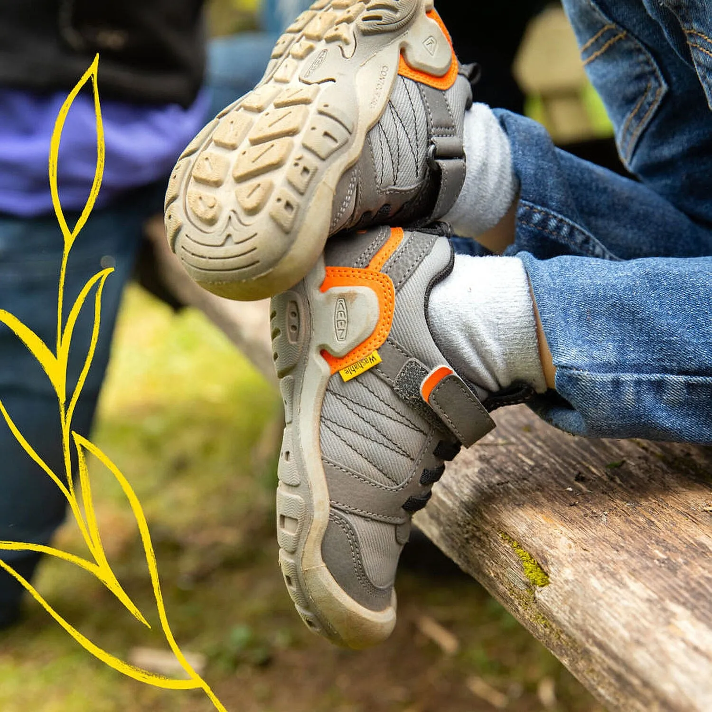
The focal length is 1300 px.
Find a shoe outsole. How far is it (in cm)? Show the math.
Location: (310, 478)
Edge pixels: (287, 293), (332, 640)
Size in pixels = √((332 − 287)² + (640 − 293)²) = 350 px
True size ≈ 15.4 cm
Depth = focal length × true size ÷ size in pixels = 1300 × 15.4 ÷ 350 = 57.2 cm
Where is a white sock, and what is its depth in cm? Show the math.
Location: (488, 323)
Edge pixels: (462, 255), (510, 384)
Size in pixels = √((510 − 462)² + (384 − 255)²) = 138 px
True size ≈ 6.1 cm
Depth = focal length × true size ÷ size in pixels = 1300 × 6.1 ÷ 138 = 57.5 cm
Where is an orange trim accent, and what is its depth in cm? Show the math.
Location: (381, 294)
Edge pixels: (347, 367), (391, 227)
Size in pixels = √((391 − 347)² + (367 − 227)²) = 147 px
True size ≈ 6.4 cm
Depth = focal length × true size ÷ size in pixels = 1300 × 6.4 ÷ 147 = 56.6 cm
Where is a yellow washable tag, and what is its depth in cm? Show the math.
Location: (360, 367)
Edge pixels: (341, 377), (379, 356)
Size in pixels = √((379 − 341)² + (377 − 356)²) = 43 px
True size ≈ 1.9 cm
Depth = focal length × true size ÷ size in pixels = 1300 × 1.9 ÷ 43 = 57.4 cm
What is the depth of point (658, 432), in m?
0.57
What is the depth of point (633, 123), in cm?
67.4
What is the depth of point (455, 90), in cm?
61.4
